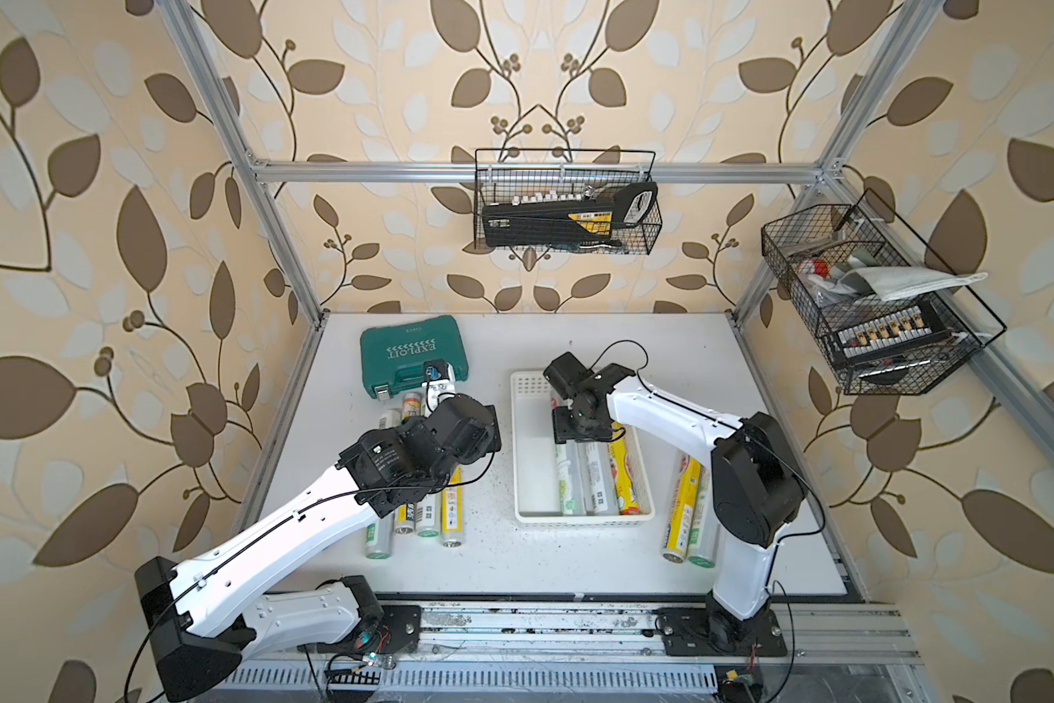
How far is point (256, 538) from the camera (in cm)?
42.3
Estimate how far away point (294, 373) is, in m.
1.166
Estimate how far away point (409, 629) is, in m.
0.752
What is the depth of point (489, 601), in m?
0.791
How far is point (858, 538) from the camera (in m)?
0.868
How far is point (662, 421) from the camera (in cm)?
58.0
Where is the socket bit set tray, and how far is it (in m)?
(899, 329), 0.677 m
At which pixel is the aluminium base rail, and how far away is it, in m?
(463, 646), 0.741 m
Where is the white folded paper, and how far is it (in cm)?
(887, 283), 65.1 cm
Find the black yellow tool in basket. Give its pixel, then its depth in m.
(594, 218), 0.829 m
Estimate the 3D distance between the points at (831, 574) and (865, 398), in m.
0.339
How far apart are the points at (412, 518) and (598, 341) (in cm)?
64.0
